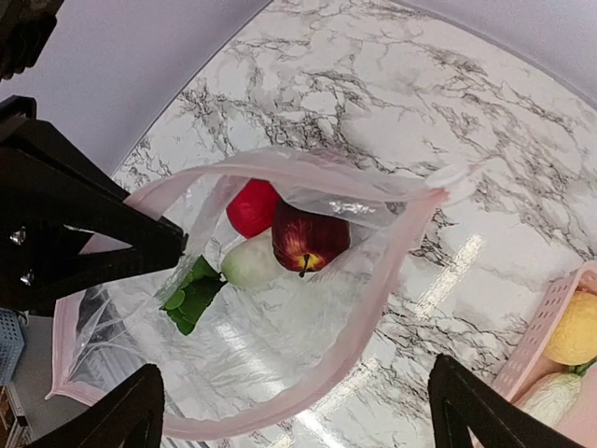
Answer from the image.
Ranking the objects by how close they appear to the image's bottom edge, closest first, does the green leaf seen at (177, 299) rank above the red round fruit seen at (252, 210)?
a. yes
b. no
a. yes
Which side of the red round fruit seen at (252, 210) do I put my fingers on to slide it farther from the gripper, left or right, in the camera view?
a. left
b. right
b. right
